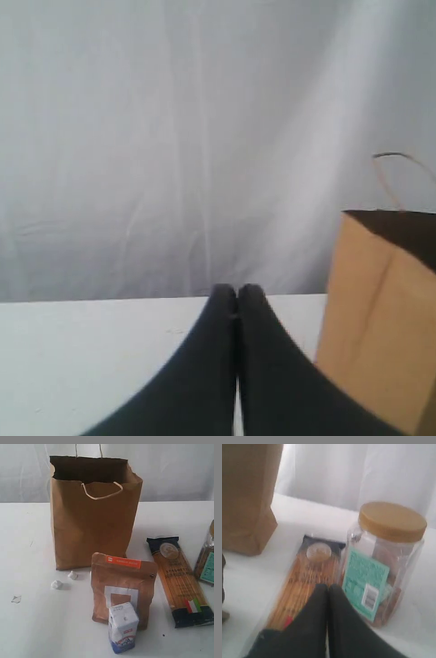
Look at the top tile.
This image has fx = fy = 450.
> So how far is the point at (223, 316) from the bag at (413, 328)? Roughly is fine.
25 cm
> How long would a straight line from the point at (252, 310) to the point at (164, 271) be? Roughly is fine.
71 cm
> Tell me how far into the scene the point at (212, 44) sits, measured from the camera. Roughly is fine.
64 cm
